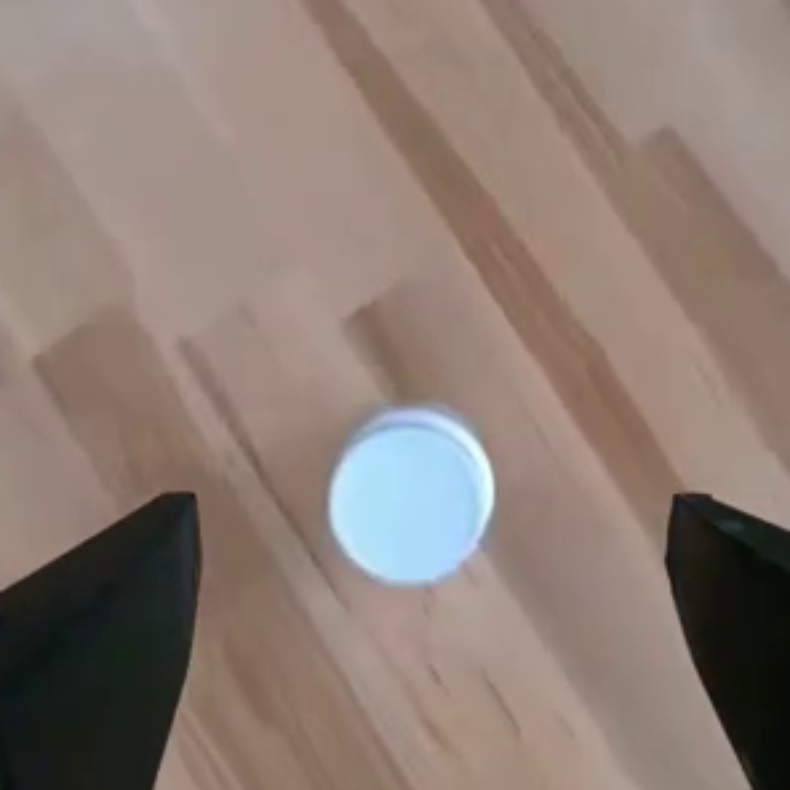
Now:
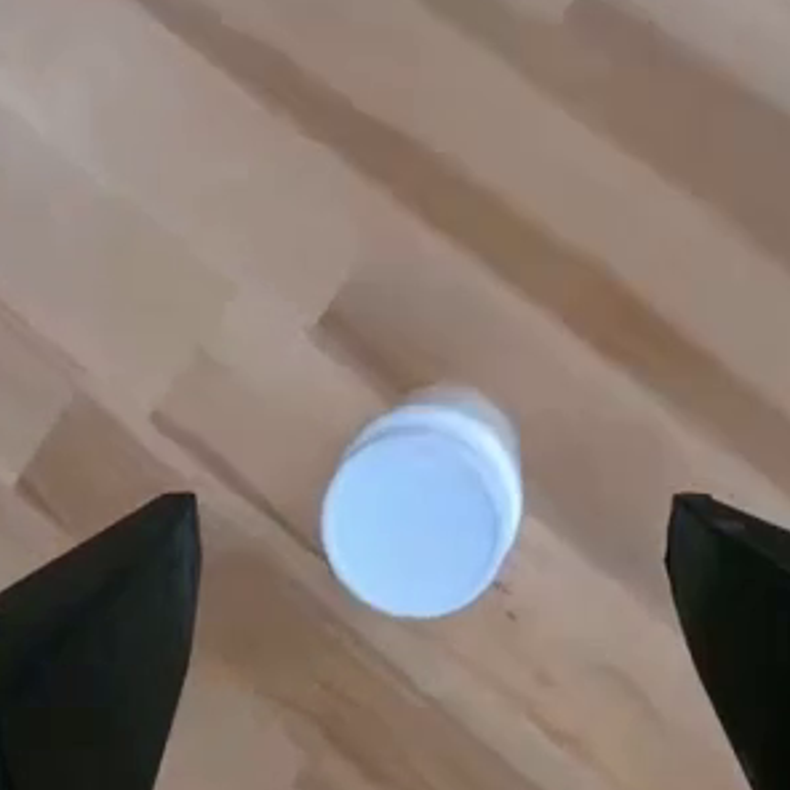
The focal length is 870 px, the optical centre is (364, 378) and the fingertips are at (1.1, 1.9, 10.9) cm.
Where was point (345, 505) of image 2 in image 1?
[357, 470]
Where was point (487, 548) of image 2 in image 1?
[464, 535]
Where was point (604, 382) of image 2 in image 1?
[570, 443]
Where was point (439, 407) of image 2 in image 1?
[441, 417]
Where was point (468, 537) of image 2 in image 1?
[451, 522]
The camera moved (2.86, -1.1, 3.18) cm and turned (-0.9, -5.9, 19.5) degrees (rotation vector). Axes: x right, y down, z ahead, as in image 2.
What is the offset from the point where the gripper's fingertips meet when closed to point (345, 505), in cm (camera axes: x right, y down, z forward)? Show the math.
In image 1: (357, 470)
Lens distortion: small
Corrected for the turn = (357, 470) rotated by (0.9, 5.9, -19.5) degrees = (474, 439)
Shift in x = 474 - 345 = 129 px
Pixels from centre = 474 - 364 = 110 px
Depth = (focal length × move right - pixels from centre × move ahead) / shift = (870 × 2.86 - 110 × 3.18) / 129 = (2488.2 - 349.8) / 129 = 2138.4 / 129 = 16.6 cm
Right of the camera = (x - centre x) × depth / focal length = (345 - 364) × 16.6 / 870 = -0.4 cm
Down from the camera = (y - centre y) × depth / focal length = (505 - 378) × 16.6 / 870 = 2.4 cm
Offset = (right, down, depth) - fingertips = (-0.4, 2.4, 16.6) - (1.1, 1.9, 10.9) = (-1.5, 0.5, 5.7) cm
Between the fingers? no
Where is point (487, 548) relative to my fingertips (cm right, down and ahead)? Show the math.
In image 1: (464, 535)
Lens distortion: small
Corrected for the turn = (464, 535) rotated by (0.9, 5.9, -19.5) degrees = (600, 466)
Shift in x = 600 - 487 = 113 px
Pixels from centre = 600 - 364 = 236 px
Depth = (focal length × move right - pixels from centre × move ahead) / shift = (870 × 2.86 - 236 × 3.18) / 113 = (2488.2 - 750.48) / 113 = 1737.72 / 113 = 15.4 cm
Right of the camera = (x - centre x) × depth / focal length = (487 - 364) × 15.4 / 870 = 2.2 cm
Down from the camera = (y - centre y) × depth / focal length = (548 - 378) × 15.4 / 870 = 3.0 cm
Offset = (right, down, depth) - fingertips = (2.2, 3.0, 15.4) - (1.1, 1.9, 10.9) = (1.1, 1.1, 4.5) cm
Between the fingers? no
